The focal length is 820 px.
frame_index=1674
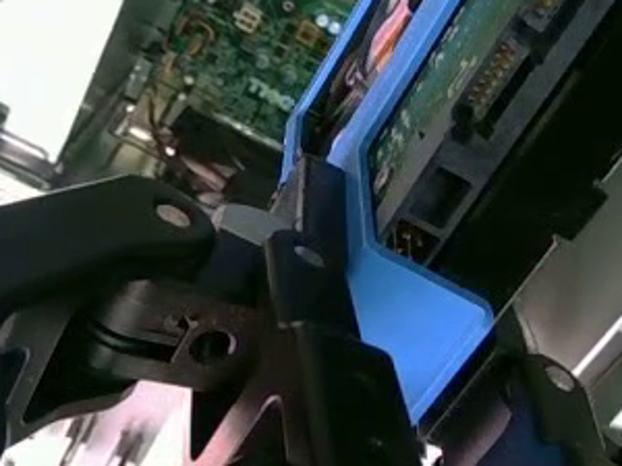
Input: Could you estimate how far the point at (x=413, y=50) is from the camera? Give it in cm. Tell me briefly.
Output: Roughly 16.1 cm.
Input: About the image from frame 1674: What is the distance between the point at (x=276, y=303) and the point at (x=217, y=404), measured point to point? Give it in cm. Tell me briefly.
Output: Best guess: 1.8 cm.
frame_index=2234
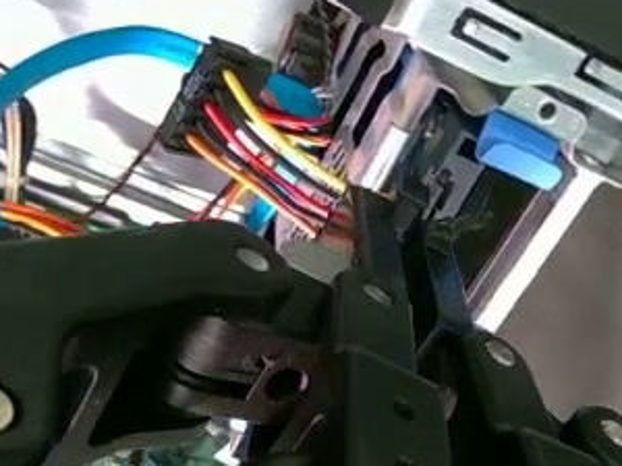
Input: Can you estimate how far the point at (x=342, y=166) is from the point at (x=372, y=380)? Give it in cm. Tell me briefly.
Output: 11.7 cm
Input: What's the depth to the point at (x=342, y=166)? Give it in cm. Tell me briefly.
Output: 20.6 cm, roughly.
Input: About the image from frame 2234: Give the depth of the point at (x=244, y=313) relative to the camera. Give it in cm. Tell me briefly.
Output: 10.9 cm or so.
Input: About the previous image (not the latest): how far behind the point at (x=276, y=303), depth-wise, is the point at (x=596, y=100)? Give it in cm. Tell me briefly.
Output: 2.2 cm, approximately.
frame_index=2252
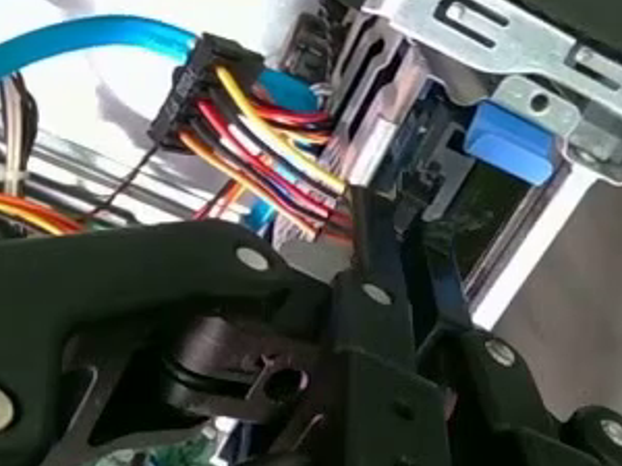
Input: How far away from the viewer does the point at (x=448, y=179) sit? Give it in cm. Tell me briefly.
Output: 16.6 cm.
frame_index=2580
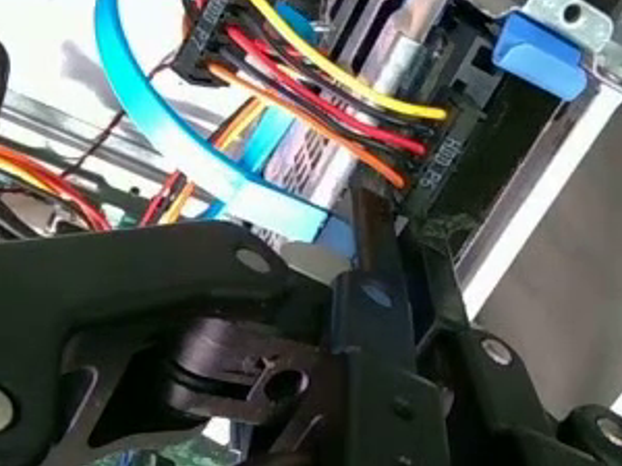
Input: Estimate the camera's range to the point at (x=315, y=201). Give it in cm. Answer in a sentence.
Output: That's 17.5 cm.
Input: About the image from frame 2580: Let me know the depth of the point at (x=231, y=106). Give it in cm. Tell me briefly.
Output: About 31.4 cm.
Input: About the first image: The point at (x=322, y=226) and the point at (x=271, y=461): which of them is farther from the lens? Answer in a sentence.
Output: The point at (x=322, y=226) is further.
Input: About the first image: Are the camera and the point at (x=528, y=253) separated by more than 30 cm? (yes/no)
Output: no
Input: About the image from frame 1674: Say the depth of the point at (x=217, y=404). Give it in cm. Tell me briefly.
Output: Estimated at 10.9 cm.
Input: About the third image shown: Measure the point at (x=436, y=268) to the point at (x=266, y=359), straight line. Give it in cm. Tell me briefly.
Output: Estimated: 4.6 cm.
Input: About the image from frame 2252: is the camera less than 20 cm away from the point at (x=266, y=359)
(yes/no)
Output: yes
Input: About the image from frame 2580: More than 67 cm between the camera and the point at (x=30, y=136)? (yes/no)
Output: no
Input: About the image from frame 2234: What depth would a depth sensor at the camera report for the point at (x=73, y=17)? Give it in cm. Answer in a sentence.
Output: The depth is 30.4 cm.
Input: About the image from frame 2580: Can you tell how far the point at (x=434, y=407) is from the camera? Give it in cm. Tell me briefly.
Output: 9.4 cm.
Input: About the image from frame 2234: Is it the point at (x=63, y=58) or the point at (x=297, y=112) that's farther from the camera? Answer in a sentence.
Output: The point at (x=297, y=112), it's more distant.
